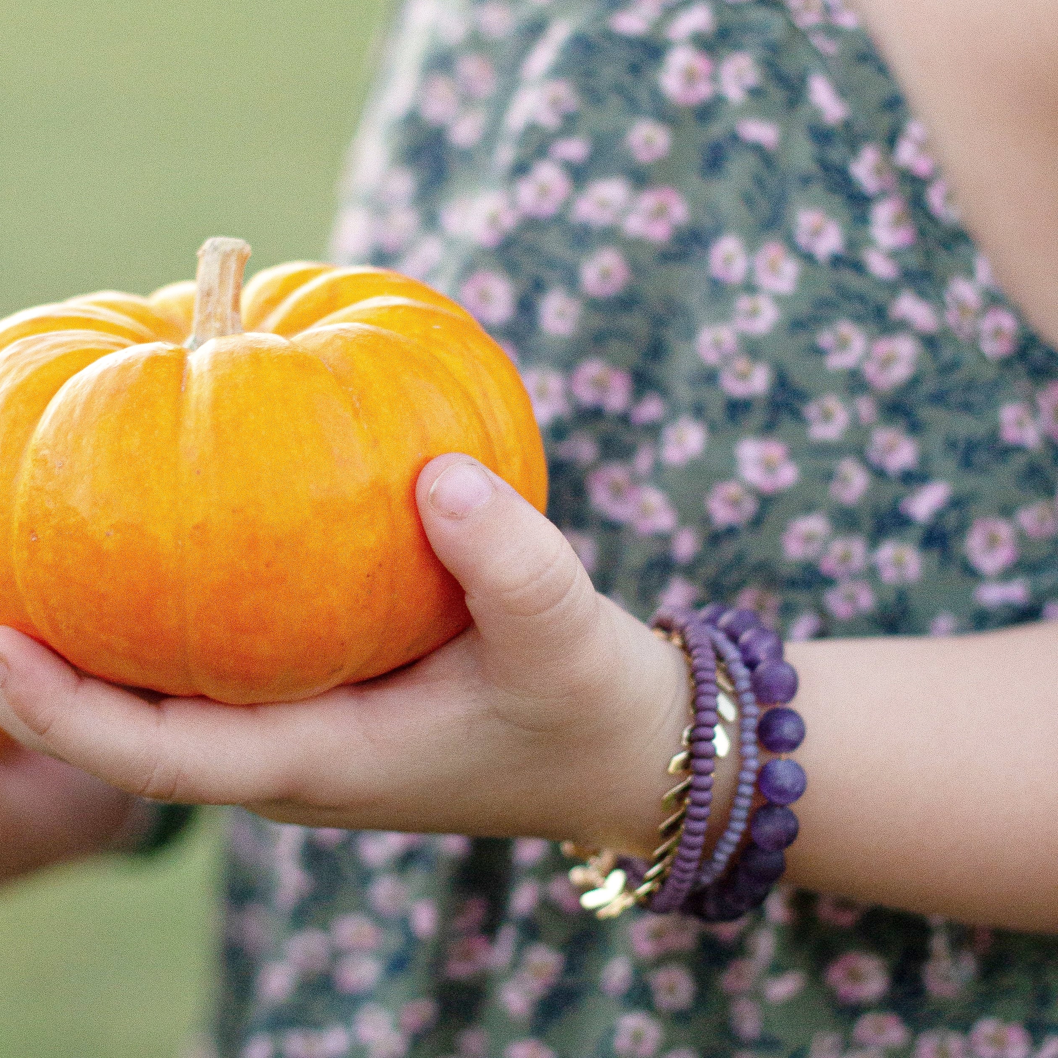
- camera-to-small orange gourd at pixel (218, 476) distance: 11.7 in
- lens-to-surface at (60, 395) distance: 12.0 in
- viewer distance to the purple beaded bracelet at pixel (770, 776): 12.3 in
